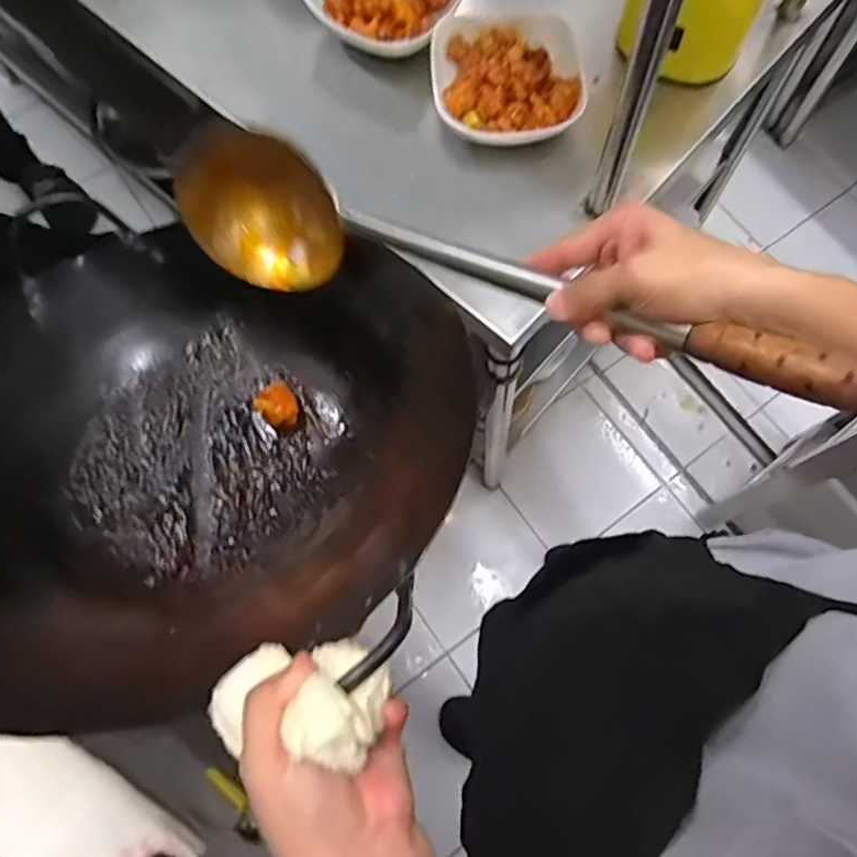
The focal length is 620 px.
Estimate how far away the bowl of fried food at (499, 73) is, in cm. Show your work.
Opposite edges: (431, 82), (585, 82)
True size ≈ 15.6 cm
Size in the image = 585 - 431 = 154 px
Depth = focal length × true size / size in the image = 620 × 15.6 / 154 = 62.8 cm
